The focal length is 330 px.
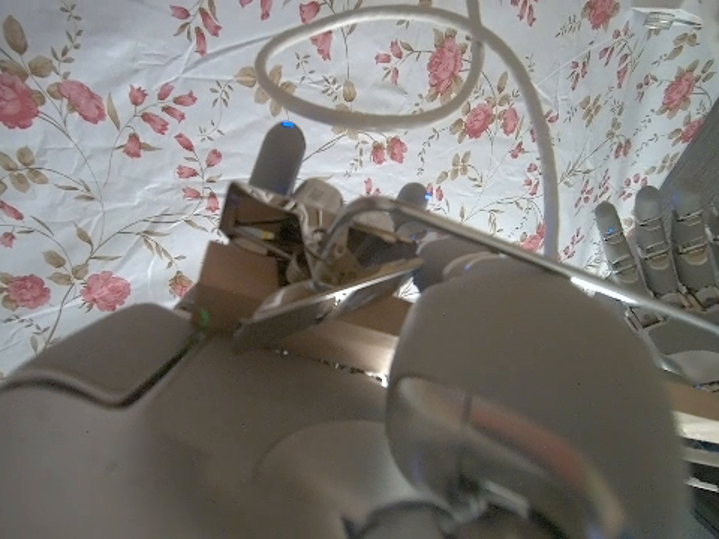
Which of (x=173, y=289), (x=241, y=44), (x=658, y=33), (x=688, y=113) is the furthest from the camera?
(x=688, y=113)

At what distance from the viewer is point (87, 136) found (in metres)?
0.323

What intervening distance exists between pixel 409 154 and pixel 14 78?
481mm

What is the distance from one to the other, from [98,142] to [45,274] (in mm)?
169

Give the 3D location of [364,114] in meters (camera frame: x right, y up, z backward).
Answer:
(0.004, 0.199, -0.471)

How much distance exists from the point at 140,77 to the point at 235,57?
10.4cm

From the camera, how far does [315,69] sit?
1.352ft

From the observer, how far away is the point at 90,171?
0.337 m

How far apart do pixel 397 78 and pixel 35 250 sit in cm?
50.3

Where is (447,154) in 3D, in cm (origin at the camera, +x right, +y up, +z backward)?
(13.9, 17.4, -57.7)

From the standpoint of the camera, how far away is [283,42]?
381 mm

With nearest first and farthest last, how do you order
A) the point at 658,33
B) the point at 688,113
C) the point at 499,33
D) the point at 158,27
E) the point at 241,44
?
the point at 158,27, the point at 241,44, the point at 499,33, the point at 658,33, the point at 688,113

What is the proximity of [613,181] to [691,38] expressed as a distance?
0.825 ft

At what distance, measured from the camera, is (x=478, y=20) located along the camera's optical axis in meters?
0.496

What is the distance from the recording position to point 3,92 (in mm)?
275

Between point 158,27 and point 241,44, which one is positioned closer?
point 158,27

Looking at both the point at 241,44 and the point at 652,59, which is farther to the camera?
the point at 652,59

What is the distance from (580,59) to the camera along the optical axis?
61.9 centimetres

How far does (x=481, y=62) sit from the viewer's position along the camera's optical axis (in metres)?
0.528

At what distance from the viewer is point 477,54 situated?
1.701 ft

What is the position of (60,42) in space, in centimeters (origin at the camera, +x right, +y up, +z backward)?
(-28.4, 20.0, -28.2)

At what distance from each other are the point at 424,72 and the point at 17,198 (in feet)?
1.722
